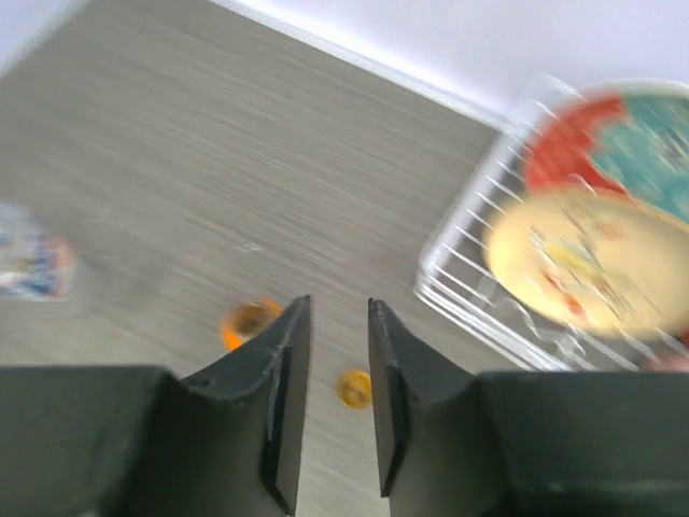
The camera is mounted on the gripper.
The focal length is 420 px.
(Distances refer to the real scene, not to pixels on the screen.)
The distance of point 52,43 from point 614,255 is about 0.76 m.
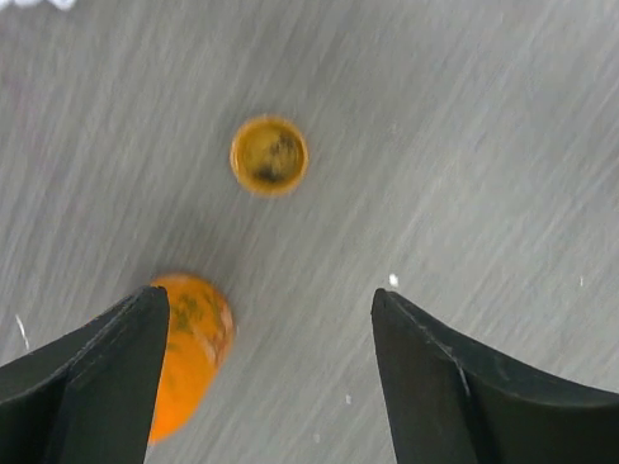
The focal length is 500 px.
The distance of point 159,290 from point 348,102 is about 0.16 m.
